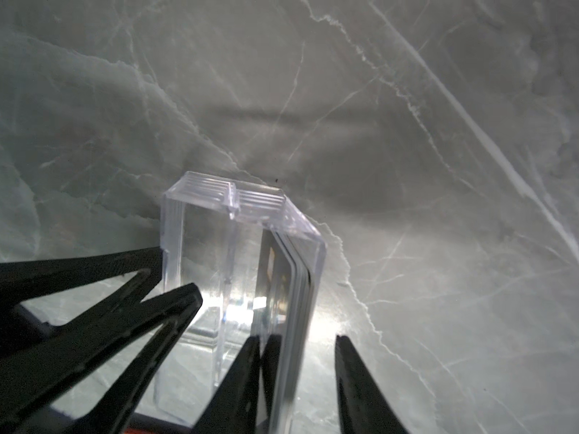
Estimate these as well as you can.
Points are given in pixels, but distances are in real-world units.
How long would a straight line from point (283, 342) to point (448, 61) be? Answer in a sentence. Point (448, 61) lies at a distance from point (283, 342) of about 0.139 metres.
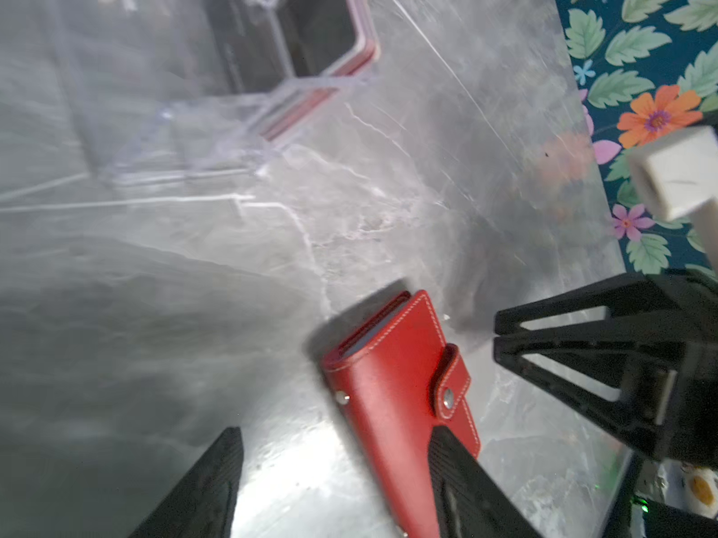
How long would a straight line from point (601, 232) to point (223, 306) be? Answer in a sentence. Point (223, 306) lies at a distance from point (601, 232) of about 0.544 metres.
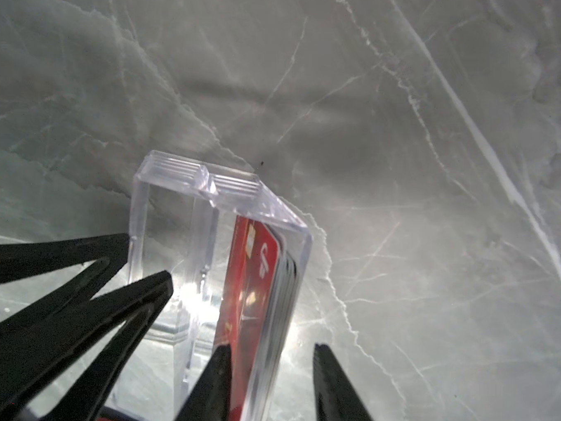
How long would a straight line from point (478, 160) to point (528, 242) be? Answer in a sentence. Point (528, 242) lies at a distance from point (478, 160) of about 0.052 metres.
